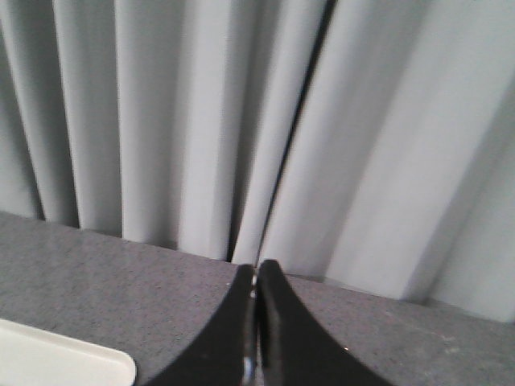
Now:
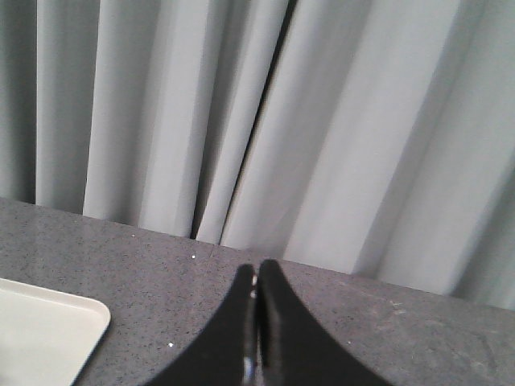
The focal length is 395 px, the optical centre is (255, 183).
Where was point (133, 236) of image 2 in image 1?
[168, 262]
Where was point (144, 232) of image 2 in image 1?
[179, 256]
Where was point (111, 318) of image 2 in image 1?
[137, 370]
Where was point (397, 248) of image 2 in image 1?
[455, 270]
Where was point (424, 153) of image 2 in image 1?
[487, 172]
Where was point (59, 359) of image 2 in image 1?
out of view
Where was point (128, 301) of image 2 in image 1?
[157, 346]
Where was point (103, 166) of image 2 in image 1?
[133, 194]
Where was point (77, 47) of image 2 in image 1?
[95, 78]
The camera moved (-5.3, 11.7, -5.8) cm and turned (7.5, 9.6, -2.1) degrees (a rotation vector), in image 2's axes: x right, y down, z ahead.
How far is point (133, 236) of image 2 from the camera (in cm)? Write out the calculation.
Same point in image 1: (168, 262)
Lens distortion: small
Without the rotation = (168, 262) rotated by (-7.5, -9.6, 2.1) degrees = (86, 319)
Disparity in y = 319 - 236 = 83 px
Pixels from centre = 319 - 183 = 136 px
Depth = (focal length * move down - pixels from centre * move ahead) / disparity = (395 * 11.7 - 136 * (-5.8)) / 83 = (4621.5 - (-788.8)) / 83 = 5410.3 / 83 = 65.2 cm
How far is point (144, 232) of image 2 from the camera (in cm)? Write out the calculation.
Same point in image 1: (179, 256)
Lens distortion: small
Without the rotation = (179, 256) rotated by (-7.5, -9.6, 2.1) degrees = (99, 312)
Disparity in y = 312 - 232 = 80 px
Pixels from centre = 312 - 183 = 129 px
Depth = (focal length * move down - pixels from centre * move ahead) / disparity = (395 * 11.7 - 129 * (-5.8)) / 80 = (4621.5 - (-748.2)) / 80 = 5369.7 / 80 = 67.1 cm
